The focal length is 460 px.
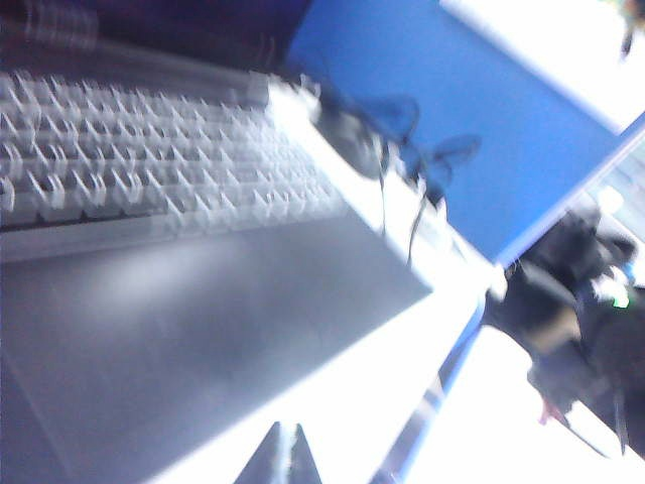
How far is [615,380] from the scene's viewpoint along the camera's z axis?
1.382ft

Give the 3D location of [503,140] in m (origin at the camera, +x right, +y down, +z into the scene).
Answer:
(0.224, -0.133, 0.596)

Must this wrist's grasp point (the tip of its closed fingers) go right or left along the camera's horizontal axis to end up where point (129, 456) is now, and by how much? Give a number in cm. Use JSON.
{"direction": "left", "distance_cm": 4.7}

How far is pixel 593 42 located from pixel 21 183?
58.8cm

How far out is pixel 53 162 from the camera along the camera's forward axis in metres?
0.188

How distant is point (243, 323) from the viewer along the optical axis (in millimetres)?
195

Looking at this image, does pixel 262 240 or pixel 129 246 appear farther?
pixel 262 240

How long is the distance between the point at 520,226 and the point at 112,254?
21.34 inches

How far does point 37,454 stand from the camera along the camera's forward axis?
11.4 centimetres

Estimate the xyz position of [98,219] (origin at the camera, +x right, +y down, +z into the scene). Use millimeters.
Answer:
(-93, -10, 183)

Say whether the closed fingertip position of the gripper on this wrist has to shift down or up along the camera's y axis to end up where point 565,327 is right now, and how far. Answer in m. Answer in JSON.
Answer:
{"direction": "down", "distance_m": 0.163}

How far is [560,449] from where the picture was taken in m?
0.428

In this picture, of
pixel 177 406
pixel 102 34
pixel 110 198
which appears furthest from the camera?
pixel 102 34

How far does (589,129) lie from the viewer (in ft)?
1.791

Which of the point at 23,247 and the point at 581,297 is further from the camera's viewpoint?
the point at 581,297

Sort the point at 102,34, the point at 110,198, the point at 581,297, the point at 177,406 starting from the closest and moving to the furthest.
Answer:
the point at 177,406 < the point at 110,198 < the point at 102,34 < the point at 581,297

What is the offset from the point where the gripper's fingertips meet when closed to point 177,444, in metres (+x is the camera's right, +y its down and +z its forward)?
(-0.037, 0.023, 0.044)

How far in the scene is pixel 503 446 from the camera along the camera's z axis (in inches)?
15.17

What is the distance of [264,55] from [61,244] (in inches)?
16.40

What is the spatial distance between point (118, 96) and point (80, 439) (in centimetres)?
19.6

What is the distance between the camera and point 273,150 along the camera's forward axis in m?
0.341

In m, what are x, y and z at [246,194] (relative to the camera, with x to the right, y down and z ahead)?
(-0.050, -0.029, 0.270)

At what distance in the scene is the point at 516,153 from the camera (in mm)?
590

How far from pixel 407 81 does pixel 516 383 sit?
426 millimetres

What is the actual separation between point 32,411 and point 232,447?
0.059 meters

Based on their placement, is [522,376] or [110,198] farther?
[522,376]

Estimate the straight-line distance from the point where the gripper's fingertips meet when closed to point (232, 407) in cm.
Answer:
7.2
